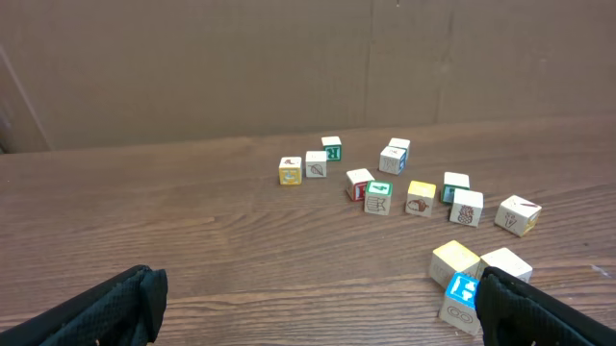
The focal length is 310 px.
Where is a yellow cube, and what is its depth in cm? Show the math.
Pixel: (422, 190)
Edge pixels: (417, 214), (423, 183)
Size in the image = √((423 − 417)² + (214 − 183)²) = 32 px
Physical size ≈ 3.9 cm
Distance from the camera = focal length × physical size ÷ size in the image = 310 × 3.9 ÷ 32 = 37.8 cm
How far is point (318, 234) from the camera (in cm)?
36.1
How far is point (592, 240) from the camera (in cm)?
33.3
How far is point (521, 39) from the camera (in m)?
0.570
